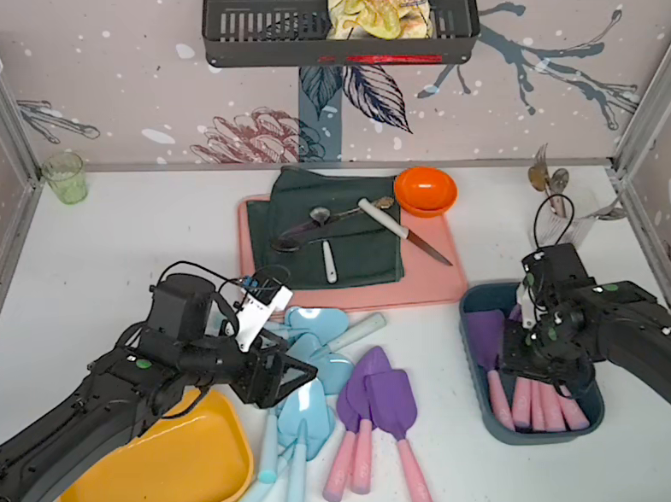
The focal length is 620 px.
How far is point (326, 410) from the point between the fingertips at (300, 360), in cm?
12.9
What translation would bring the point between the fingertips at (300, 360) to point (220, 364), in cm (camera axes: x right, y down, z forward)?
-9.4, -1.8, -9.5
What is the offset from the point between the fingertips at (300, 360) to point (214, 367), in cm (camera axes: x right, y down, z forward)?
-10.0, -1.5, -9.9
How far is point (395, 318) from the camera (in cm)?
100.3
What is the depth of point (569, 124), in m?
1.23
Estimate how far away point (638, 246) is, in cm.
111.0
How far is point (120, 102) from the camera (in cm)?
116.5
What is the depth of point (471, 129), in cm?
122.7
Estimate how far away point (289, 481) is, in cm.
83.1
